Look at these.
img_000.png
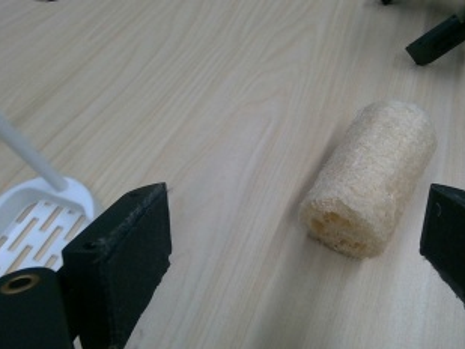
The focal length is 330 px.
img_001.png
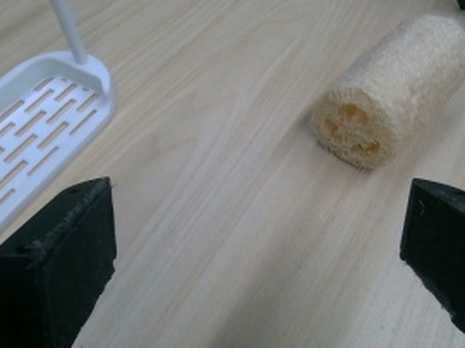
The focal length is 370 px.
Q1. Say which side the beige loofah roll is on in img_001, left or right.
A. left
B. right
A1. B

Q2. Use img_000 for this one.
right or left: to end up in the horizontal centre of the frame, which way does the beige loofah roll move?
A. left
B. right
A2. A

